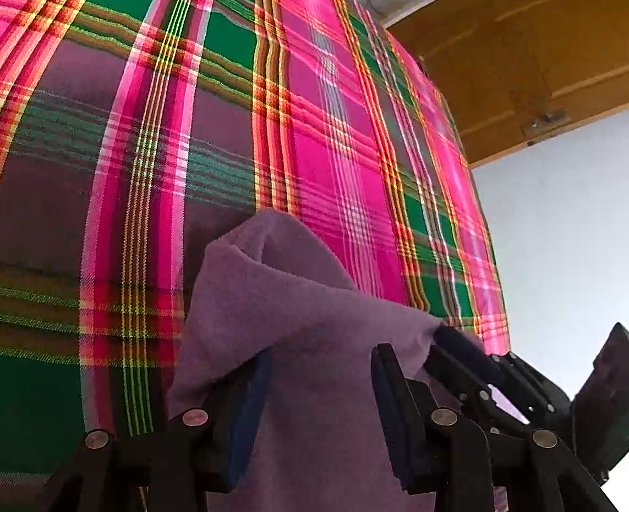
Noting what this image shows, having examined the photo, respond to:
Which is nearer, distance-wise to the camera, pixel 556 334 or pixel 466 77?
pixel 556 334

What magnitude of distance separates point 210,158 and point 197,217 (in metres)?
0.030

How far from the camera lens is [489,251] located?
471 mm

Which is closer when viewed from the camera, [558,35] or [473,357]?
[473,357]

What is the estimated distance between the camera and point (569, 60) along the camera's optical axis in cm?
84.9

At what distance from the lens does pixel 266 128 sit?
175 mm

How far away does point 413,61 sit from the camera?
1.671ft

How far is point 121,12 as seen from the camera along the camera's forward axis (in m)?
0.118

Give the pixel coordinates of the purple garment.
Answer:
(303, 303)

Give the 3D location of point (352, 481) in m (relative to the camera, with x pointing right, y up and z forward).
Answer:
(0.016, -0.101, 0.128)

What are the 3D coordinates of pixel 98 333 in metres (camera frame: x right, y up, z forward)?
(-0.068, -0.024, 0.089)

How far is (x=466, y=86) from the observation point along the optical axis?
1172 mm

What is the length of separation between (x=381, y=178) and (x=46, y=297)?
0.233 metres

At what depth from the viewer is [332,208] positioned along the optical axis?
0.646 feet

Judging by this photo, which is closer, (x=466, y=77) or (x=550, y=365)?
(x=550, y=365)

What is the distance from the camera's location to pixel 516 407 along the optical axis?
0.638 feet

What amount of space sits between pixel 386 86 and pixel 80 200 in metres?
0.341

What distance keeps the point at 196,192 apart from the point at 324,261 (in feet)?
0.204
